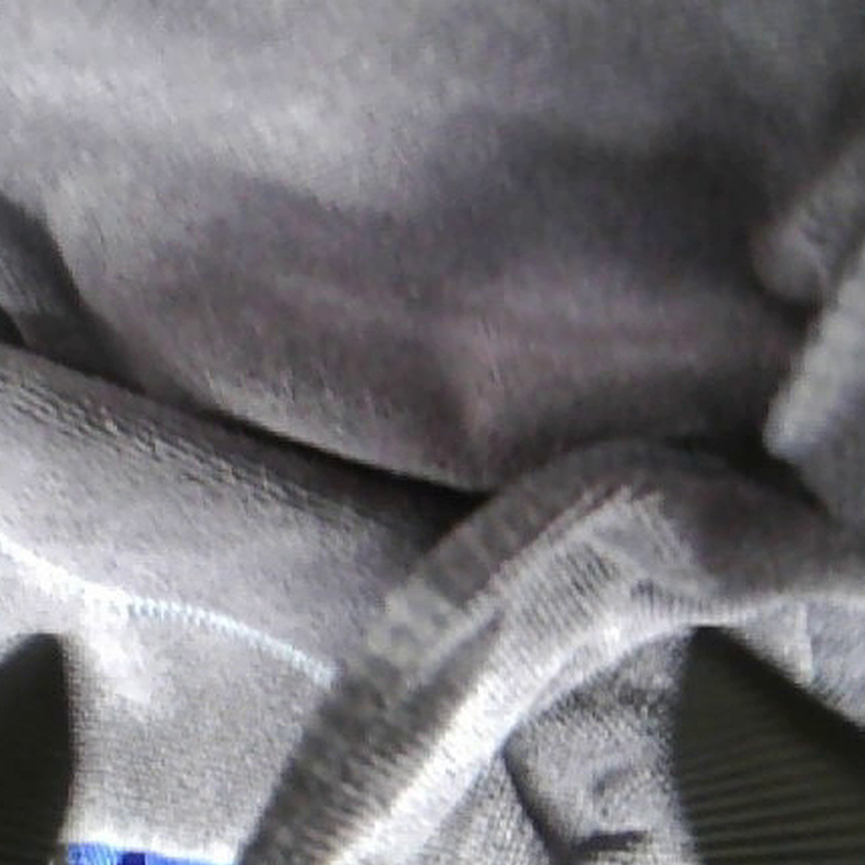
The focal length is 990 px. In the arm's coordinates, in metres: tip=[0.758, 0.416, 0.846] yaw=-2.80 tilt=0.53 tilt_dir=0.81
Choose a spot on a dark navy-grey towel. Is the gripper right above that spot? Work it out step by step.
Dark navy-grey towel: at (396, 303)
Where the gripper would land: (493, 517)
Gap right in the picture ~ -0.019 m
Gap up in the picture ~ 0.029 m
Picture right, in the arm's axes = (cos(yaw), sin(yaw)) = (cos(-2.80), sin(-2.80)) = (-0.942, -0.335)
Picture up, in the arm's axes = (-sin(yaw), cos(yaw)) = (0.335, -0.942)
Move = gap right * picture right + gap up * picture up = -0.019 * (-0.942, -0.335) + 0.029 * (0.335, -0.942) = (0.028, -0.021) m
New position = tip + move = (0.758, 0.416) + (0.028, -0.021) = (0.786, 0.395) m
Distance to move = sqrt(0.028**2 + (-0.021)**2) = 0.035 m
Lined up (within 0.02 m)? 0.035 >= 0.02, so no
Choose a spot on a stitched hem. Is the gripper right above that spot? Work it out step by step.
Stitched hem: at (476, 628)
Where the gripper would land: (493, 517)
Gap right in the picture ~ 0.012 m
Gap up in the picture ~ 0.016 m (measured parallel to the ground, though from here the point appears below the landing spot)
Picture right, in the arm's axes = (cos(yaw), sin(yaw)) = (cos(-2.80), sin(-2.80)) = (-0.942, -0.335)
Picture up, in the arm's axes = (-sin(yaw), cos(yaw)) = (0.335, -0.942)
Move = gap right * picture right + gap up * picture up = 0.012 * (-0.942, -0.335) + 0.016 * (0.335, -0.942) = (-0.006, -0.019) m
New position = tip + move = (0.758, 0.416) + (-0.006, -0.019) = (0.752, 0.397) m
Distance to move = sqrt((-0.006)**2 + (-0.019)**2) = 0.01992 m
Lined up (within 0.02 m)? 0.01992 < 0.02, so yes
